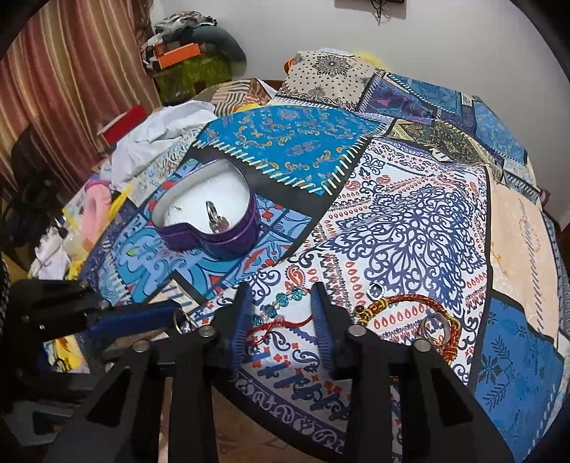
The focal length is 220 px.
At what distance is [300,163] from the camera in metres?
0.246

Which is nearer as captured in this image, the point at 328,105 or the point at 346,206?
the point at 346,206

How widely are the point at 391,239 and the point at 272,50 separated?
1631mm

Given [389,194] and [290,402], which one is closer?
[290,402]

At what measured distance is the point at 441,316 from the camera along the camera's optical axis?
0.097m

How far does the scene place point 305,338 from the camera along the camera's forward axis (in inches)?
4.06

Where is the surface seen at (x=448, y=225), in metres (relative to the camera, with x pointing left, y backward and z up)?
(-0.127, -0.128, 0.008)

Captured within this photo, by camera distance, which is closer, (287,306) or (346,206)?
(287,306)

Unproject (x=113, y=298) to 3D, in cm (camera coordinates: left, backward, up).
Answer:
(16.0, -16.3, -6.1)

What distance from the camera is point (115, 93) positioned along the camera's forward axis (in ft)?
3.403

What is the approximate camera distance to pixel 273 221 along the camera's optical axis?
7.97 inches

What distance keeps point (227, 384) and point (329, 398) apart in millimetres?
47

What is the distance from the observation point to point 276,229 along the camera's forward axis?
19.6 centimetres

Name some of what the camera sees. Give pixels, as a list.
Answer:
- red-and-gold bracelet (410,313)
- silver ring (433,322)
- striped curtain (53,89)
- small square ring (376,290)

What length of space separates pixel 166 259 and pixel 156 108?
1.776 meters

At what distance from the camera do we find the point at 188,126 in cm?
63.3

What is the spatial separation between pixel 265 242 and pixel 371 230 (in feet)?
0.292

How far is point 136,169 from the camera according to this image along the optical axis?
55.1 cm
